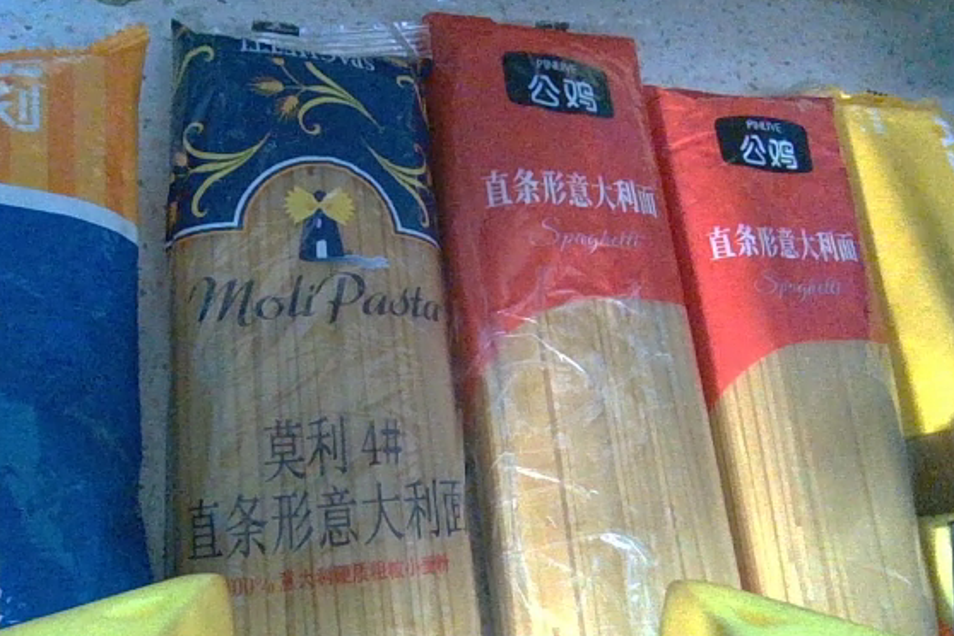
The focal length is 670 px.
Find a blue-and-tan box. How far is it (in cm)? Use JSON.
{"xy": [325, 474], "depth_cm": 16.3}
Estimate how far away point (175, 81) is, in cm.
19.0
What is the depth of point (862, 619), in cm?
19.8
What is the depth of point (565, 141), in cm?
21.1
